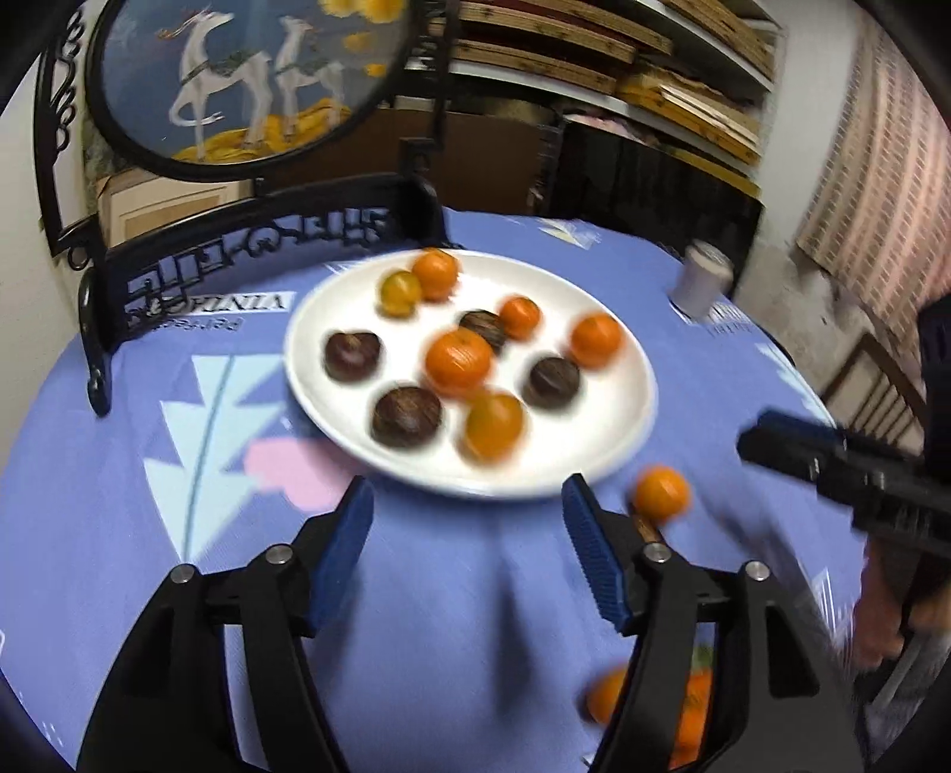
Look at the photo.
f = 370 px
To crop the leaf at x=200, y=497 out of this picture while leaving the dark brown fruit at x=408, y=414 in, which edge, left or right, should the crop come from?
Answer: left
Which of the two gets the larger horizontal pixel coordinate, the leaf or the dark brown fruit at x=408, y=414?
Answer: the dark brown fruit
